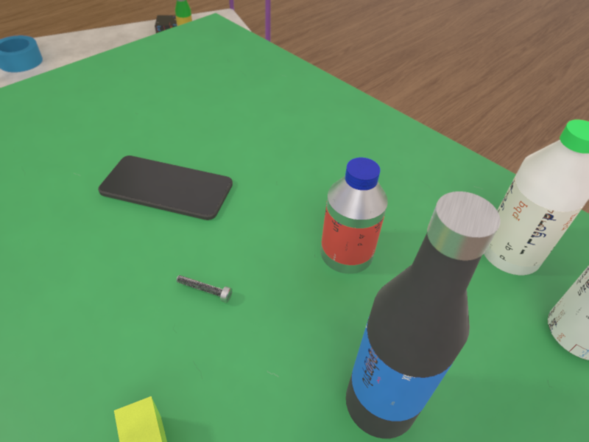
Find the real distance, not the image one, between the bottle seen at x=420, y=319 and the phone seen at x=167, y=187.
37.2 centimeters.

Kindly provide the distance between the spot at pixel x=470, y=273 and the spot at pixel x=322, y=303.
23.4 centimeters.

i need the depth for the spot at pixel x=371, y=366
30.7 centimeters.

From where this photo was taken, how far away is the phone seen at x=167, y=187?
54.2 centimeters.

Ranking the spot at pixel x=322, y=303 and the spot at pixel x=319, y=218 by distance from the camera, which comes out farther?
The spot at pixel x=319, y=218.

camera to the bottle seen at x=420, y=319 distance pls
25.7 centimeters.

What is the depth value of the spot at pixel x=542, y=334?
44.0 centimeters.

